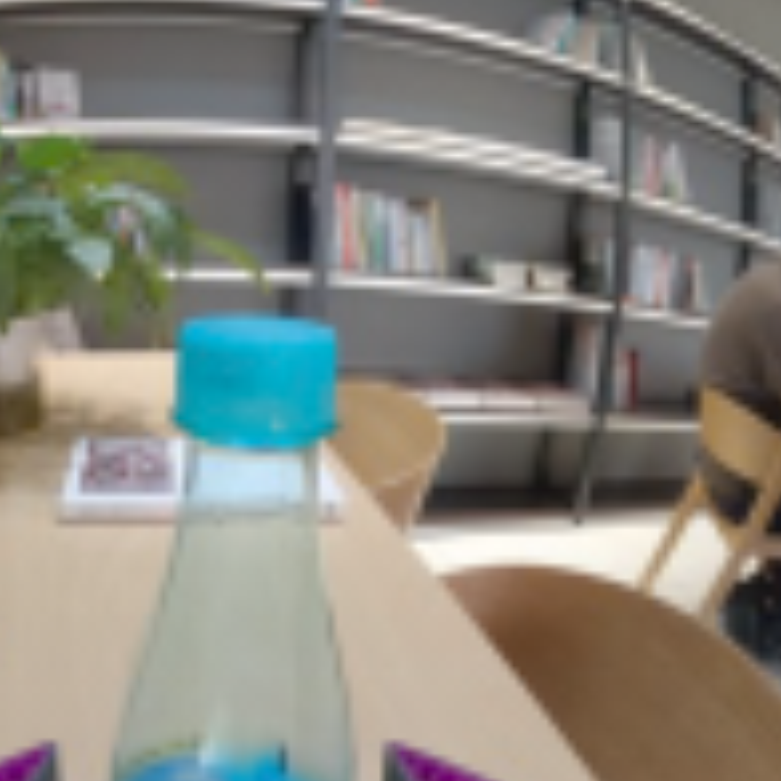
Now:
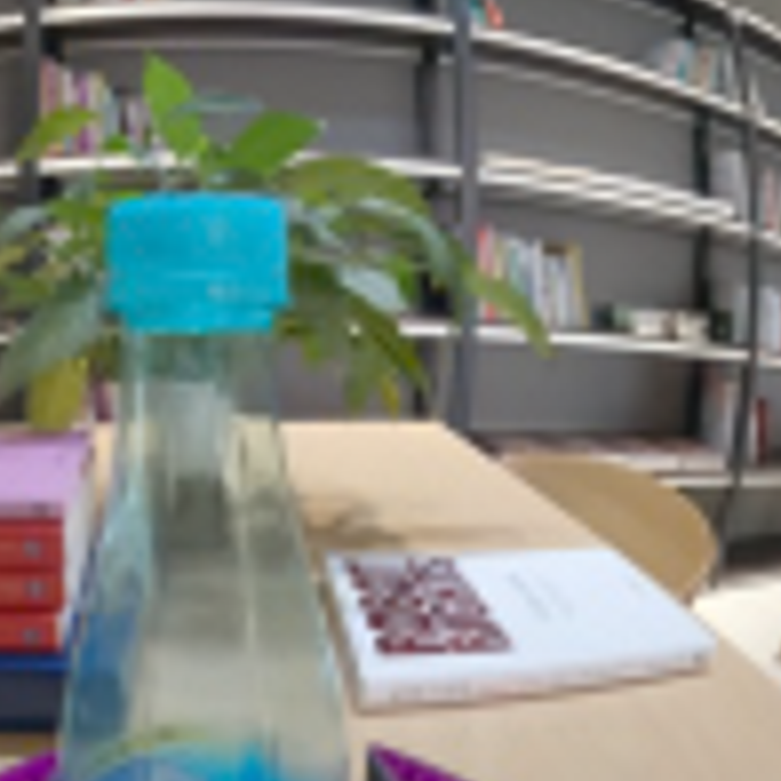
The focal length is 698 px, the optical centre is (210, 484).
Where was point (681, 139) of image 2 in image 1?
[561, 106]
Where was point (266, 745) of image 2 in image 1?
moved
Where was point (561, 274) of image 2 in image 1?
[422, 228]
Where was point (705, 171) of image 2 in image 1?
[584, 136]
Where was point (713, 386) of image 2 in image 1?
[581, 336]
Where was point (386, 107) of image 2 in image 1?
[263, 78]
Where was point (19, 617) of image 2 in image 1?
out of view
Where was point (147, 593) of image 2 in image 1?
moved
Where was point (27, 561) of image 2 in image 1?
out of view
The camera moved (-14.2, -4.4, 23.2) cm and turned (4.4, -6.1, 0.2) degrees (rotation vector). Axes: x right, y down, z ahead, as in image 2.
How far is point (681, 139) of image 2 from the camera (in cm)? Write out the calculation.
Match in image 1: (561, 106)
Lens distortion: too large to triangulate
Depth ~ 176.7 cm
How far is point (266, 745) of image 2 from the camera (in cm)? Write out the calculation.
Match in image 1: it moved, so can't triangulate
Depth ~ 11.4 cm
